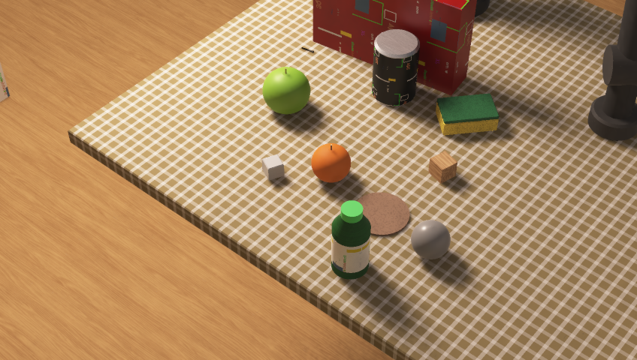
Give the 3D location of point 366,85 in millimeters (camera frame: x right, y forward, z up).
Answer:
(81, 1737, 161)

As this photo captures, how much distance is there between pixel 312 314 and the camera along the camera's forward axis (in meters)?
2.32

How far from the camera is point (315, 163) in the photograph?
5.081ft

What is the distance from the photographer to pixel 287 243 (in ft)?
4.89

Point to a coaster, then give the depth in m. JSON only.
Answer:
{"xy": [384, 213], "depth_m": 1.527}

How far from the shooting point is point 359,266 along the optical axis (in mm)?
1428

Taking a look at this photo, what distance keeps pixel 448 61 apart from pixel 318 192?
323 millimetres

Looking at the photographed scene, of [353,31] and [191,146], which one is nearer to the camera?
[191,146]

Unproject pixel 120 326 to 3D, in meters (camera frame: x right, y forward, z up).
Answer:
(-0.445, 2.293, -0.330)

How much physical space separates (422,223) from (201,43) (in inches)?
23.49

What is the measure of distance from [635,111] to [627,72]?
11.1 centimetres

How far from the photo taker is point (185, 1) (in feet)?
10.34

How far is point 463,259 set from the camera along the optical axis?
57.87 inches

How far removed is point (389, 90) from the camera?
1672 mm

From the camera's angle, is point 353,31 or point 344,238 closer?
point 344,238

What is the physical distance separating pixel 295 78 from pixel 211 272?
2.878ft

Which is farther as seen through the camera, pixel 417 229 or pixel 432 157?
pixel 432 157

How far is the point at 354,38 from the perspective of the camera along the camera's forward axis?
1759mm

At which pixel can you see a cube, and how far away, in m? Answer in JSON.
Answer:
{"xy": [442, 166], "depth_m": 1.558}
